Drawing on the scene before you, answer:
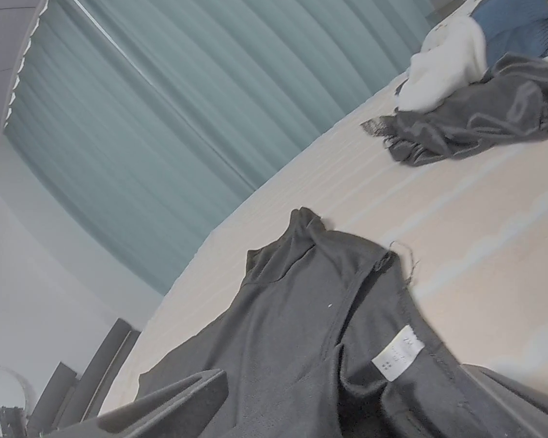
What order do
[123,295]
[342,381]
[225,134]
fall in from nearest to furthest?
[342,381]
[225,134]
[123,295]

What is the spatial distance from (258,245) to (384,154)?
322 mm

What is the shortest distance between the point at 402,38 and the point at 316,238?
156.9 centimetres

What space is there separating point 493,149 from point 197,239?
7.135 feet

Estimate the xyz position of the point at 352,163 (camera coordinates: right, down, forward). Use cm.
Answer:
(15.1, -11.0, 47.3)

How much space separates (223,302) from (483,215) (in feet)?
1.427

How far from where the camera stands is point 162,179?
1963 mm

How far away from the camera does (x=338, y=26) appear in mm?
1250

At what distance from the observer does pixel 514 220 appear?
11.8cm

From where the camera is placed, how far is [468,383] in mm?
60

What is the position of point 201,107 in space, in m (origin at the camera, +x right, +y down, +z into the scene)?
(-0.501, -0.741, 1.655)

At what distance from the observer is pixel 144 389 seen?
16.98 inches

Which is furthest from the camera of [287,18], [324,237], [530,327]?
[287,18]

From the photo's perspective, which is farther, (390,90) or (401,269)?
(390,90)

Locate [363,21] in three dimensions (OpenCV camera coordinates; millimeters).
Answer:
(448, -1168, 1204)

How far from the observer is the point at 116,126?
1.816 meters

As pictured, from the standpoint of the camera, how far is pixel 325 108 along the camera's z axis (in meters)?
1.477

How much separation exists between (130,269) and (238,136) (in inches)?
71.42

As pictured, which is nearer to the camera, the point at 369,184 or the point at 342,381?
the point at 342,381

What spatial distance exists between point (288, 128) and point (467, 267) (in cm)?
158.2

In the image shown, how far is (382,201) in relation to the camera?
0.900ft

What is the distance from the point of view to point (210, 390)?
0.079 meters

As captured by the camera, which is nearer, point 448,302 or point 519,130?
point 448,302
